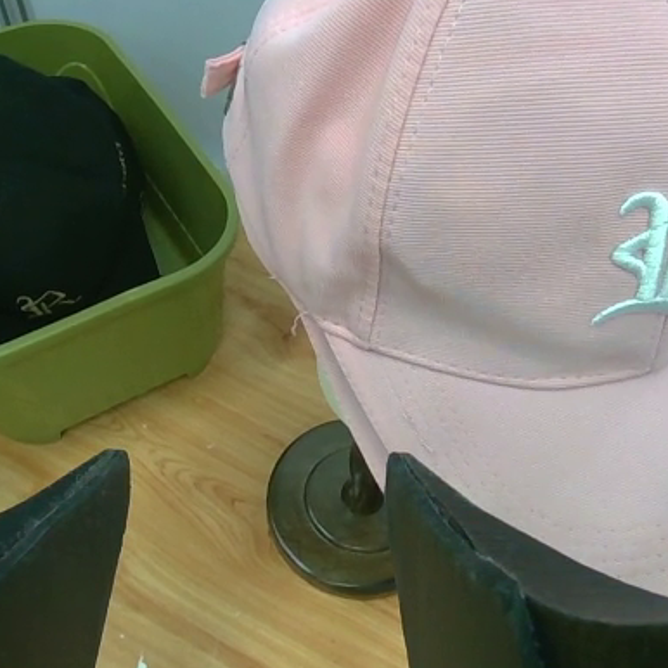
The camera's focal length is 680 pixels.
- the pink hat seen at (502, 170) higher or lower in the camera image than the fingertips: higher
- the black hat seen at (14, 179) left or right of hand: left
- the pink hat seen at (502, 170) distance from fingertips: 10.0 cm
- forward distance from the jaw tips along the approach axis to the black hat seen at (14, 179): 33.2 cm
